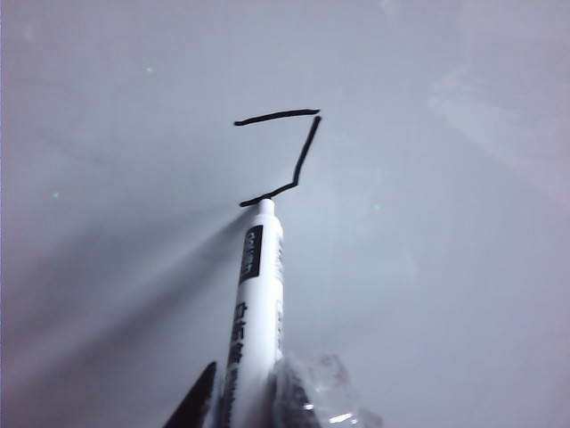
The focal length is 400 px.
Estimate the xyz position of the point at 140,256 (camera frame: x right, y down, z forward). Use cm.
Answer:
(-6.9, 2.0, 18.6)

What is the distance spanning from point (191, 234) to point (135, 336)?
0.056m

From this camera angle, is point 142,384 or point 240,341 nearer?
point 240,341

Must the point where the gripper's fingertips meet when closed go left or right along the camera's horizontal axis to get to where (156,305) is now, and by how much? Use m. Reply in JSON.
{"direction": "left", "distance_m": 0.054}

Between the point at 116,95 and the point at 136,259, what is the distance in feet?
0.235

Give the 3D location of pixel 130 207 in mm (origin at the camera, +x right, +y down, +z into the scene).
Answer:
(-71, -2, 181)

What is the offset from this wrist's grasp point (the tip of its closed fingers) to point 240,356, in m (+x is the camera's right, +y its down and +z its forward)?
(-0.004, 0.000, 0.008)

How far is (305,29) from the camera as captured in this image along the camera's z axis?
15.2 centimetres

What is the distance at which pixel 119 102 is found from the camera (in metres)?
0.165

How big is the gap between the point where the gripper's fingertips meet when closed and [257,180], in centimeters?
9.6

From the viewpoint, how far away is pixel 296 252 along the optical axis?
19.0cm

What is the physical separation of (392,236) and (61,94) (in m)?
0.153

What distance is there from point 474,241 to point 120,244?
0.161 m

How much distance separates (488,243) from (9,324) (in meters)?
0.219

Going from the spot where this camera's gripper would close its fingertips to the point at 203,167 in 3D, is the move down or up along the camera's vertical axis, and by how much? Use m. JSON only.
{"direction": "up", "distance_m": 0.057}

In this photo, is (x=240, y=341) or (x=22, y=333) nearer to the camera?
(x=240, y=341)

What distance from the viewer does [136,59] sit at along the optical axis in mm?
159

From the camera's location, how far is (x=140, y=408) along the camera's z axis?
193mm

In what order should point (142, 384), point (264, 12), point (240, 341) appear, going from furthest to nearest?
point (142, 384) → point (264, 12) → point (240, 341)

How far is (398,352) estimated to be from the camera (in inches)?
8.28

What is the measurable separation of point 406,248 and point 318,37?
101mm

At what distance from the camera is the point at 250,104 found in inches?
6.45

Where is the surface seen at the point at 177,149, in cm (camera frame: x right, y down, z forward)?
(-4.8, -2.7, 17.2)

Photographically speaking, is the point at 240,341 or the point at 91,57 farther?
the point at 91,57

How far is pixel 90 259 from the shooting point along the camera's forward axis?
0.184 meters

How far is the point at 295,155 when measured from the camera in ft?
0.561

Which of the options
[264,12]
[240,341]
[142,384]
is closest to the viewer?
[240,341]
